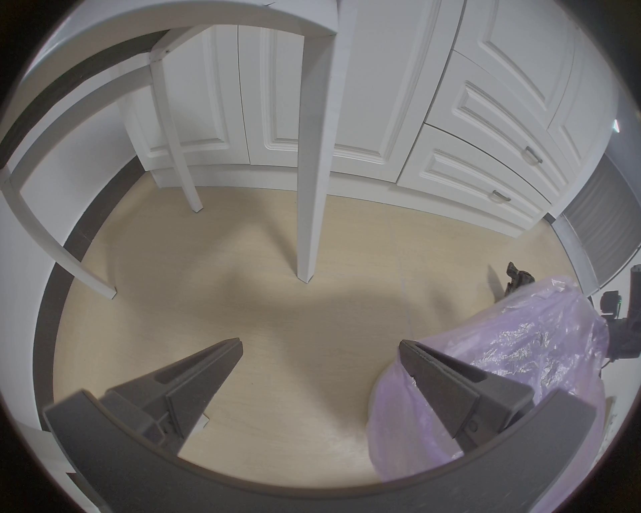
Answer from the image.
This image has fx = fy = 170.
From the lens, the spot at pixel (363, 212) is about 484 millimetres away.
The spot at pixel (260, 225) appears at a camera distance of 415 millimetres.
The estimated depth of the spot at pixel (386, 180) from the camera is 435 millimetres.
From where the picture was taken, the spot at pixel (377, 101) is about 270 millimetres away.
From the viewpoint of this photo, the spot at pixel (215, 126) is 313 millimetres away.
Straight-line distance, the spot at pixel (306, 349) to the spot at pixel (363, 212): 384 millimetres.
